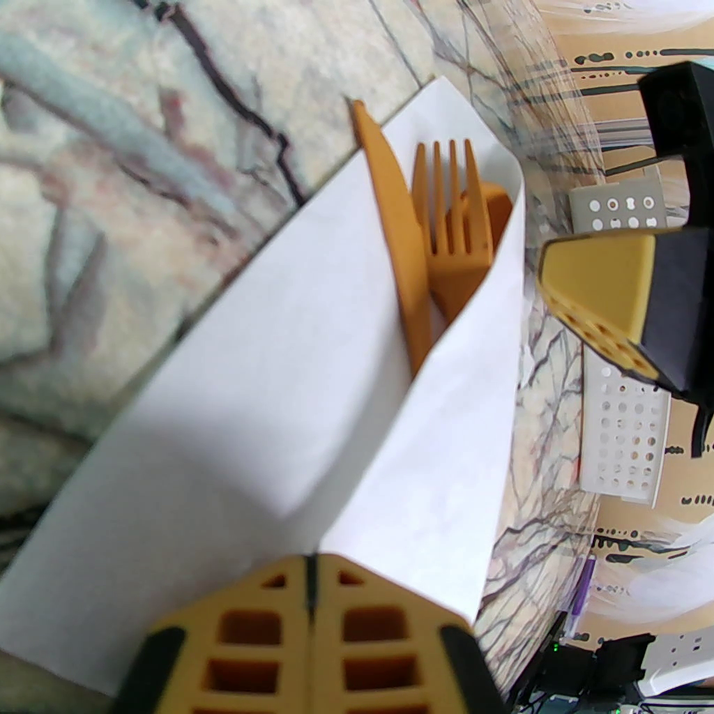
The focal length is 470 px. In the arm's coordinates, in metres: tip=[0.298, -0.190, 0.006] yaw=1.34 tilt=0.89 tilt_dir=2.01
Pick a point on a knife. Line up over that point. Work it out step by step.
Knife: pixel (394, 230)
Where the gripper would land: (286, 557)
Offset right in the image ≈ 0.034 m
Offset up in the image ≈ 0.075 m
Image right, in the arm's axes = (cos(yaw), sin(yaw)) = (cos(1.34), sin(1.34)) = (0.229, 0.973)
Image up, in the arm's axes = (-sin(yaw), cos(yaw)) = (-0.973, 0.229)
Move = offset right × image right + offset up × image up = 0.034 × (0.229, 0.973) + 0.075 × (-0.973, 0.229) = (-0.065, 0.050) m
New position = tip + move = (0.298, -0.190) + (-0.065, 0.050) = (0.233, -0.140) m
Length of the move = √((-0.065)² + 0.050²) = 0.082 m
Already lined up (within 0.02 m)? 0.082 ≥ 0.02, so no
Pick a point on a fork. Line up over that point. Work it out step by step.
Fork: pixel (454, 230)
Where the gripper would land: (286, 557)
Offset right in the image ≈ 0.049 m
Offset up in the image ≈ 0.077 m
Image right, in the arm's axes = (cos(yaw), sin(yaw)) = (cos(1.34), sin(1.34)) = (0.229, 0.973)
Image up, in the arm's axes = (-sin(yaw), cos(yaw)) = (-0.973, 0.229)
Move = offset right × image right + offset up × image up = 0.049 × (0.229, 0.973) + 0.077 × (-0.973, 0.229) = (-0.064, 0.065) m
New position = tip + move = (0.298, -0.190) + (-0.064, 0.065) = (0.234, -0.125) m
Length of the move = √((-0.064)² + 0.065²) = 0.091 m
Already lined up (within 0.02 m)? 0.091 ≥ 0.02, so no
